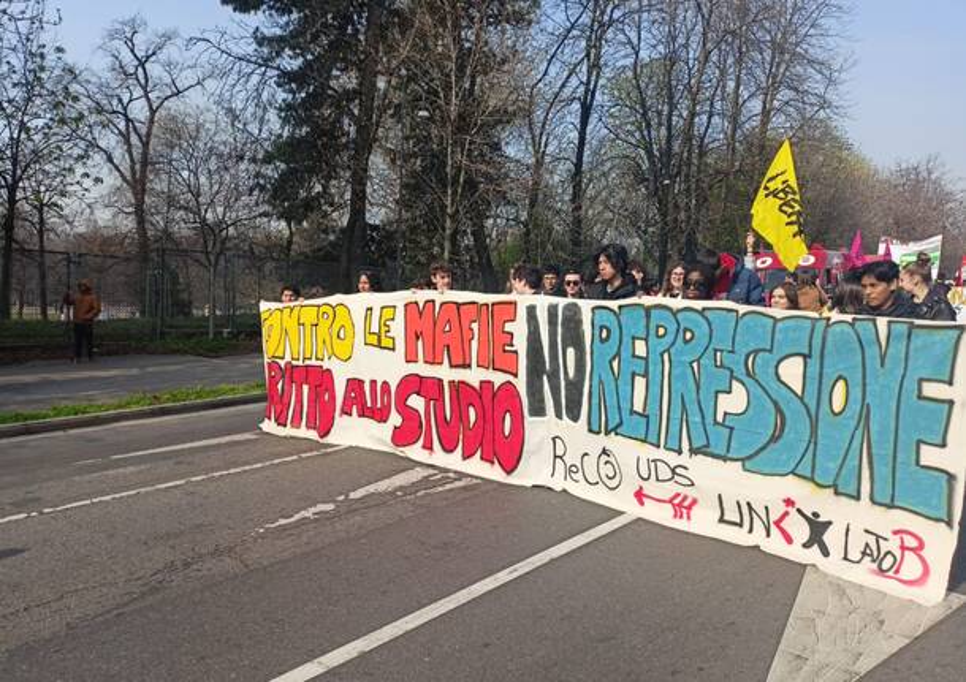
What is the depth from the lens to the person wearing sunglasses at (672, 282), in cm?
771.9
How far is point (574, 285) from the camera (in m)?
8.977
